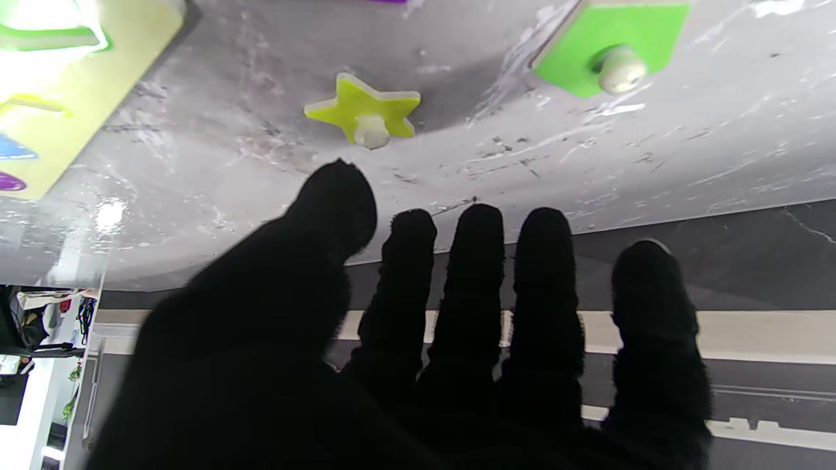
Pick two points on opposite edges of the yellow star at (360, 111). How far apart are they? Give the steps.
Real size ≈ 3.6 cm
Opposite edges: (322, 101), (411, 125)
Size in pixels = √((411 - 322)² + (125 - 101)²) = 92 px
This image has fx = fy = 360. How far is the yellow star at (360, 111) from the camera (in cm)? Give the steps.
Distance from the camera = focal length × real size / size in pixels = 360 × 3.6 / 92 = 14.1 cm
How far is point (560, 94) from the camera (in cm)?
13.2
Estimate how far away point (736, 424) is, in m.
0.28
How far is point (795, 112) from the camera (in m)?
0.15
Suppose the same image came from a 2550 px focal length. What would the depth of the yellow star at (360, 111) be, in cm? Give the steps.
Distance from the camera = focal length × real size / size in pixels = 2550 × 3.6 / 92 = 99.8 cm
